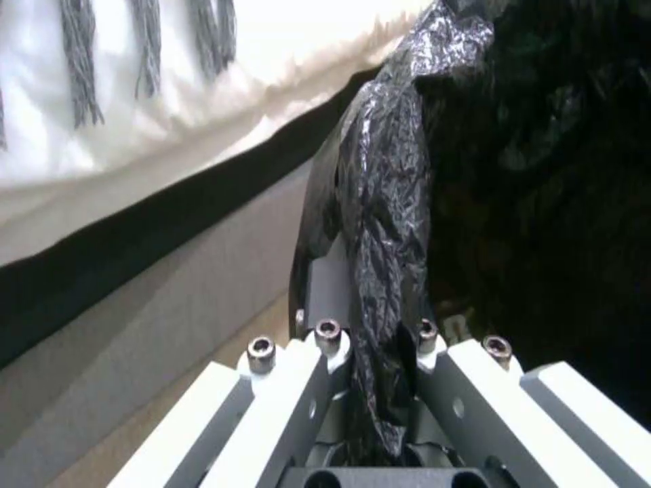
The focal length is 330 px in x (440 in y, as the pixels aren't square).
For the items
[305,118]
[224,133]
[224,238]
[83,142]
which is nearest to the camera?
[83,142]

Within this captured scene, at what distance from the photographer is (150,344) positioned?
44.4cm

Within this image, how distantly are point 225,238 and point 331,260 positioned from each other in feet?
1.32

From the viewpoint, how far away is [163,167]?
12.91 inches

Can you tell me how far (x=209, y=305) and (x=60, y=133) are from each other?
305 mm

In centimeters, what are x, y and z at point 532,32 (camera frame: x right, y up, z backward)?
(9.0, 7.0, -14.4)

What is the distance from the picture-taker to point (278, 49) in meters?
0.40

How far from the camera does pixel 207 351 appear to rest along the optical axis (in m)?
0.53

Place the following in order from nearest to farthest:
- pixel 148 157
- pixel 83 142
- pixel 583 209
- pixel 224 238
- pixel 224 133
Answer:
pixel 583 209 < pixel 83 142 < pixel 148 157 < pixel 224 133 < pixel 224 238

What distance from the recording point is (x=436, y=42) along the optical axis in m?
0.12

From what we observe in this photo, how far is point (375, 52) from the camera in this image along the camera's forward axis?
2.298ft

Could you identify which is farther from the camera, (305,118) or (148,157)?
(305,118)

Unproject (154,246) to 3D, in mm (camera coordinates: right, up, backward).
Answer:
(-201, 1, -389)

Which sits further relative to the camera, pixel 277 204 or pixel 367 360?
pixel 277 204

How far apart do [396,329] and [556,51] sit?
5.21 inches

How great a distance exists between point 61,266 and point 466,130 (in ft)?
1.13

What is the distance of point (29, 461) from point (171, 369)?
0.533 ft

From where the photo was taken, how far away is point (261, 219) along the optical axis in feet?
1.79

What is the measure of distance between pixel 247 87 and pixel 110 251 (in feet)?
0.64

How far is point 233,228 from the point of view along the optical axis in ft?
1.65

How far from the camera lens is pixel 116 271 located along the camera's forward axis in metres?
0.36

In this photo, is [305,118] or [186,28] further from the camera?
[305,118]

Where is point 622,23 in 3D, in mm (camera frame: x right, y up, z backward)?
(126, 72, -141)
